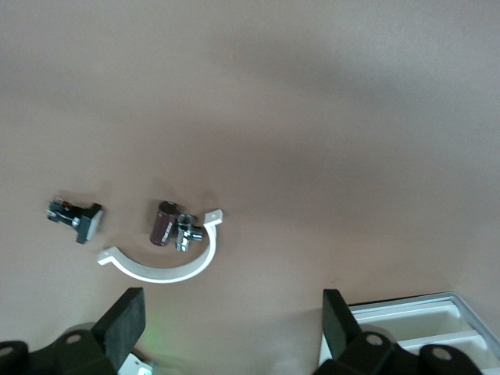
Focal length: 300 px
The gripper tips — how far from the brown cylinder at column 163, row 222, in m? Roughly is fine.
approximately 0.28 metres
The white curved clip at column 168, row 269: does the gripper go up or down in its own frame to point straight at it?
down
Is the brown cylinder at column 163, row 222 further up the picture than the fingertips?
yes
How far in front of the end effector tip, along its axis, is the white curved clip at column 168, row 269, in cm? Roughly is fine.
approximately 32 centimetres
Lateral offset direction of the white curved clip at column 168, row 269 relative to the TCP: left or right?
left
